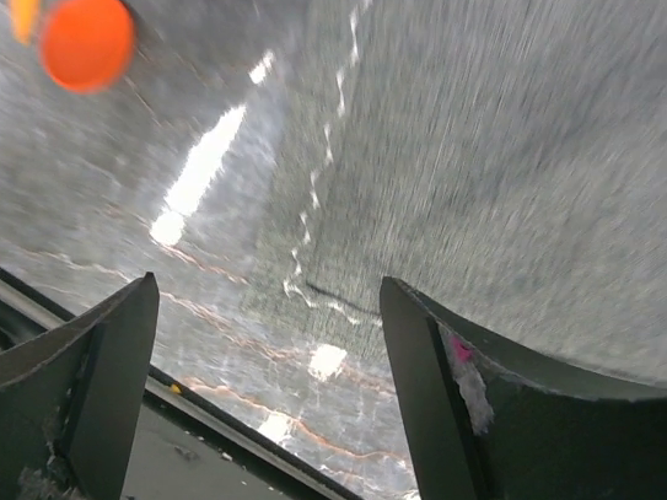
Depth-wise, along the approach, the smooth orange spoon lies in front of the fingers by 0.115 metres.
Measured left/right from the fingertips, the smooth orange spoon sits 0.077 metres to the left.
